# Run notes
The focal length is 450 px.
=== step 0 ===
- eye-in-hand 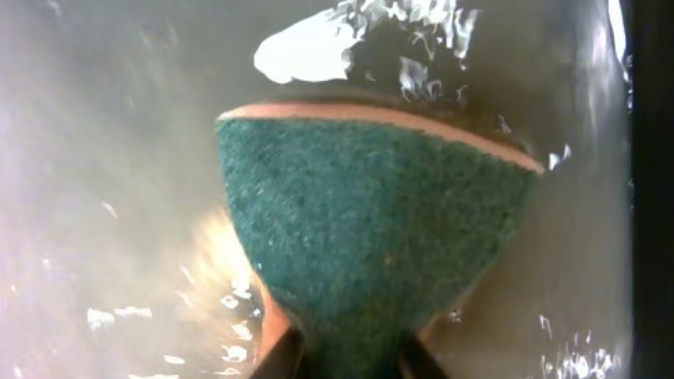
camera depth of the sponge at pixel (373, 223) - 7 cm
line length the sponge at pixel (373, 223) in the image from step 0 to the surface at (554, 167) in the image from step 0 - 4 cm
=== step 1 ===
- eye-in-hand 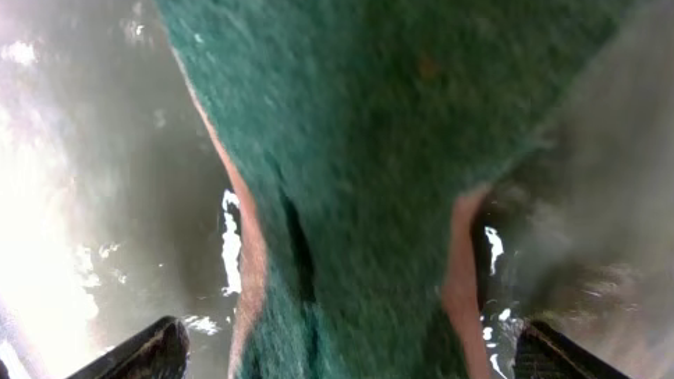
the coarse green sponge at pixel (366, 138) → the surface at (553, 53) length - 3 cm
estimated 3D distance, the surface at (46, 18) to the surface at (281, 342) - 7 cm
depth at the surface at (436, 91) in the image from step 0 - 9 cm
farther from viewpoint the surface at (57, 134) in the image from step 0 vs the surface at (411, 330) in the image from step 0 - the surface at (57, 134) in the image from step 0
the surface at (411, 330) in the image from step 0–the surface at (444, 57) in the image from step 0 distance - 5 cm
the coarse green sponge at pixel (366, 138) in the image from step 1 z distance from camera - 7 cm
